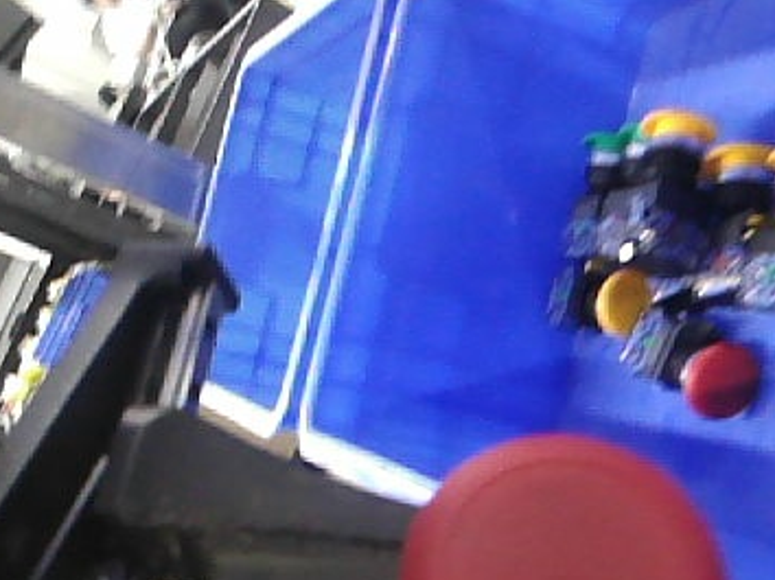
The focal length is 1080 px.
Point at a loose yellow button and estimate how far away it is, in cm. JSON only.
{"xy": [627, 305], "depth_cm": 59.1}
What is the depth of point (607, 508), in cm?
12.2
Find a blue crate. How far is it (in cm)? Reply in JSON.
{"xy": [452, 187], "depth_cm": 63.3}
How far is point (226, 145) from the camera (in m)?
1.011
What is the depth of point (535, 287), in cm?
66.1
